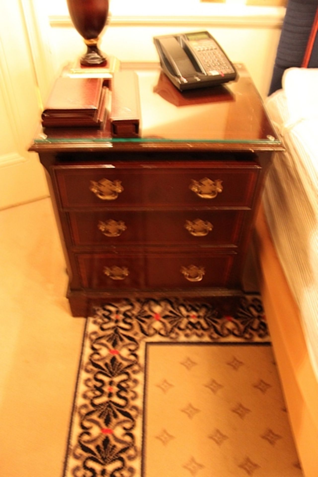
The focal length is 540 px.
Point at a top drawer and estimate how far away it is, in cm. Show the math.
Pixel: (156, 186)
Edge pixels: (59, 187), (254, 186)
Size in the image = √((254 − 59)² + (187 − 186)²) = 195 px
Actual size ≈ 46.8 cm
Distance = focal length × actual size / size in the image = 540 × 46.8 / 195 = 129.6 cm
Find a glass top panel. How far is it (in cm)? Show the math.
Pixel: (187, 116)
Edge pixels: (40, 131), (263, 108)
Size in the image = √((263 − 40)² + (131 − 108)²) = 224 px
Actual size ≈ 54.1 cm
Distance = focal length × actual size / size in the image = 540 × 54.1 / 224 = 130.4 cm
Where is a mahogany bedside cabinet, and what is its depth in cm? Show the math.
Pixel: (161, 194)
Edge pixels: (68, 298), (258, 97)
Size in the image = √((258 − 68)² + (298 − 97)²) = 277 px
Actual size ≈ 68.2 cm
Distance = focal length × actual size / size in the image = 540 × 68.2 / 277 = 133.0 cm
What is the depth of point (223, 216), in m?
1.36
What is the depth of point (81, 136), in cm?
121.0
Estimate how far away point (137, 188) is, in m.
1.29
